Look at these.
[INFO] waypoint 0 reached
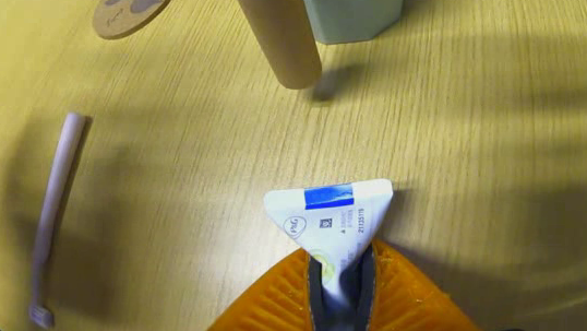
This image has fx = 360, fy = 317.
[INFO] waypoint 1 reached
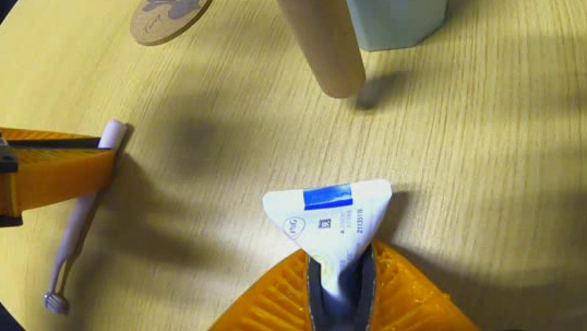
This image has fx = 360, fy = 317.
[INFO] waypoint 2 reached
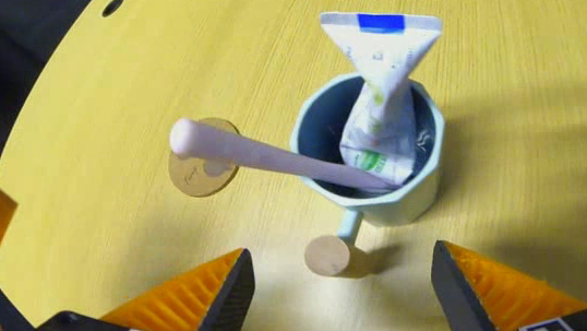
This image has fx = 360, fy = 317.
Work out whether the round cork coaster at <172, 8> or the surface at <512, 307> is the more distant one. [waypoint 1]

round cork coaster at <172, 8>

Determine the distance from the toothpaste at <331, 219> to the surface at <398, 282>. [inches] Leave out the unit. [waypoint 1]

1.5

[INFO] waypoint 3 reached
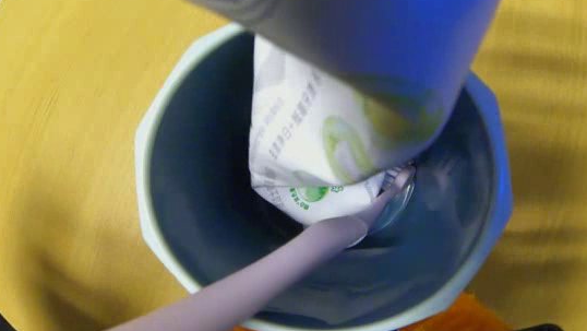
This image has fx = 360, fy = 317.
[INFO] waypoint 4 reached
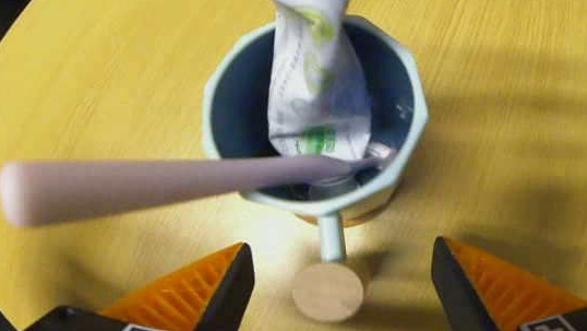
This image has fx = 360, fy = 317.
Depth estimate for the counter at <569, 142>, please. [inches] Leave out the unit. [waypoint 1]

5.0

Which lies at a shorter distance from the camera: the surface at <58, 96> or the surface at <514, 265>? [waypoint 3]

surface at <514, 265>

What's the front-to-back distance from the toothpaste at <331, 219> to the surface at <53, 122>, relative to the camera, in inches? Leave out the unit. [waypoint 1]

5.1

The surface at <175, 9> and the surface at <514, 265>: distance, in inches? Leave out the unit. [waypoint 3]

12.9

